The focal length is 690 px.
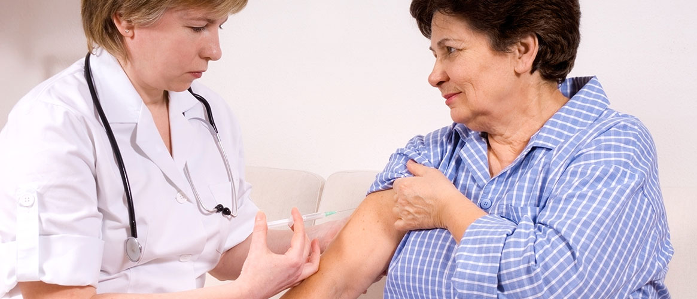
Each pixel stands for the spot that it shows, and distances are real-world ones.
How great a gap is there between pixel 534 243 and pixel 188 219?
0.80 m

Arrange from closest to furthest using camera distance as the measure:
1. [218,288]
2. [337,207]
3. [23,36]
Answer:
[218,288]
[337,207]
[23,36]

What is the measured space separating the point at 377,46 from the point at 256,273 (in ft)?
3.62

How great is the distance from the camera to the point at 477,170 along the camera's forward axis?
5.12 ft

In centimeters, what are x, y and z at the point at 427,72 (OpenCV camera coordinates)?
(26, -26, 227)

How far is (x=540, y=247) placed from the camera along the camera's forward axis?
1279mm

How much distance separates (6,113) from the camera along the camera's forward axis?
3211 mm

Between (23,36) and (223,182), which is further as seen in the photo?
(23,36)

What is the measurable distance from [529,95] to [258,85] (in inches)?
51.4

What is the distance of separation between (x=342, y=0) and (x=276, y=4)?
11.2 inches

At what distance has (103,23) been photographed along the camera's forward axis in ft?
4.94

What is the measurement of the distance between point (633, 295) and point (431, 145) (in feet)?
1.87

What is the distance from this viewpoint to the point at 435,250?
1514mm

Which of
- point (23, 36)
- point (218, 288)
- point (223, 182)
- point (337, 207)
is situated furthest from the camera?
point (23, 36)

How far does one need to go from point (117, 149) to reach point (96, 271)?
27cm

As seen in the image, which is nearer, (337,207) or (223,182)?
(223,182)

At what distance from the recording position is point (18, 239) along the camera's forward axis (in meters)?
1.29

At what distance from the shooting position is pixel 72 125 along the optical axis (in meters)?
1.39

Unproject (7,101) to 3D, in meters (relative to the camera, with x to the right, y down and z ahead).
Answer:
(-1.58, -0.22, 3.18)

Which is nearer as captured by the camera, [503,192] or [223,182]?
[503,192]

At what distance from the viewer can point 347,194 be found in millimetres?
2121

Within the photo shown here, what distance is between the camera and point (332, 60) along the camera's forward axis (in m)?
2.44

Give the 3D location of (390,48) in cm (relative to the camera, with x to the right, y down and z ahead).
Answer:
(14, -34, 232)
